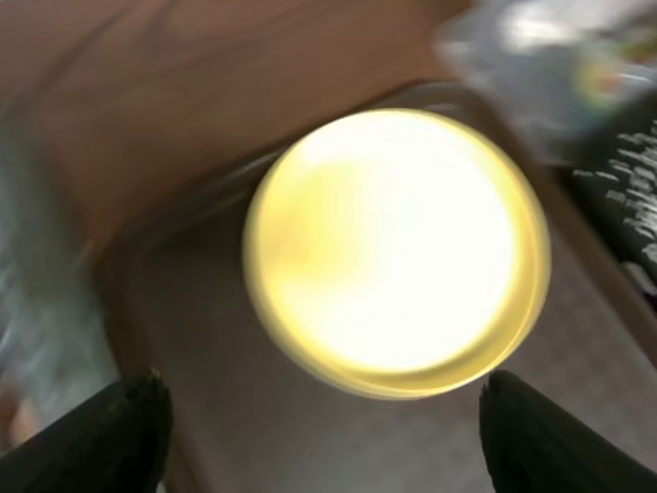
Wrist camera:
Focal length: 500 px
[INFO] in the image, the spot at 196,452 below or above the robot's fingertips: below
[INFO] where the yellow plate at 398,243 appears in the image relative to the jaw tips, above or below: above
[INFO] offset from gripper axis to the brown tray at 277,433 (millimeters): left 27, down 172
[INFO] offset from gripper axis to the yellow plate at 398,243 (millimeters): right 49, down 92
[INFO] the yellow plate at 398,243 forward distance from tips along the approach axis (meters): 0.222
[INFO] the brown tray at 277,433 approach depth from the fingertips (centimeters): 13.7
